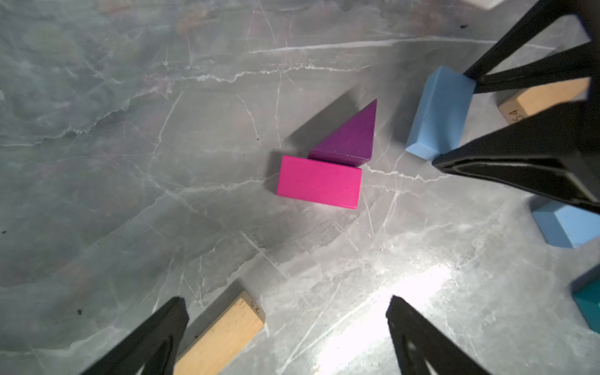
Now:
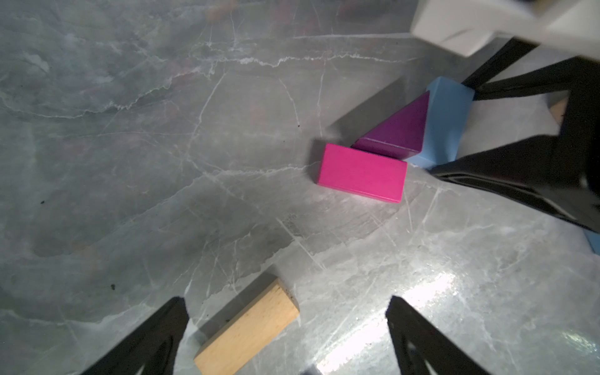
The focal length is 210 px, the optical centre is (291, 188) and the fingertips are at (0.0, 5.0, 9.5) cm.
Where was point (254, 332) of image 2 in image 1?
[220, 346]
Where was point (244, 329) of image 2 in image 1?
[210, 345]
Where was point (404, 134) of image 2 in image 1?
[354, 143]
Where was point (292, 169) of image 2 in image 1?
[254, 182]
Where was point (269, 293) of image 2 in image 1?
[233, 307]
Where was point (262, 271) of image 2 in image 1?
[228, 285]
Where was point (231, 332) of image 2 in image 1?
[197, 349]
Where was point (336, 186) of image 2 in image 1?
[294, 197]
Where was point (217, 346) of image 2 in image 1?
[184, 363]
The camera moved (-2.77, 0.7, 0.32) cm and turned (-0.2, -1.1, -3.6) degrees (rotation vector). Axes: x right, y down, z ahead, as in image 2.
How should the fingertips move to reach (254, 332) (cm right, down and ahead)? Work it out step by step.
Same point in image 1: (220, 346)
Lens distortion: small
With the camera's turn undone = (220, 346) rotated by (0.2, 1.1, 3.6) degrees = (215, 339)
Disparity in x = 215 - 254 = -39 px
Pixels from centre = 215 - 291 = -76 px
Depth = (focal length × move right - pixels from centre × move ahead) / disparity = (210 × (-2.77) - (-76) × 0.32) / (-39) = (-581.7 - (-24.32)) / (-39) = -557.38 / (-39) = 14.3 cm
Right of the camera ≈ -2.5 cm
Down from the camera ≈ 9.2 cm
Offset = (right, down, depth) - fingertips = (-2.5, 9.2, 14.3) - (0.0, 5.0, 9.5) = (-2.5, 4.2, 4.8) cm
Would the fingertips close on that exact spot? no
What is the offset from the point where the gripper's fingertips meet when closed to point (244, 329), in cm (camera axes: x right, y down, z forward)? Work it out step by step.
Same point in image 1: (210, 345)
Lens distortion: small
With the camera's turn undone = (210, 345) rotated by (0.2, 1.1, 3.6) degrees = (205, 337)
Disparity in x = 205 - 244 = -39 px
Pixels from centre = 205 - 291 = -86 px
Depth = (focal length × move right - pixels from centre × move ahead) / disparity = (210 × (-2.77) - (-86) × 0.32) / (-39) = (-581.7 - (-27.52)) / (-39) = -554.18 / (-39) = 14.2 cm
Right of the camera ≈ -3.2 cm
Down from the camera ≈ 9.0 cm
Offset = (right, down, depth) - fingertips = (-3.2, 9.0, 14.2) - (0.0, 5.0, 9.5) = (-3.2, 4.0, 4.7) cm
Would the fingertips close on that exact spot? no
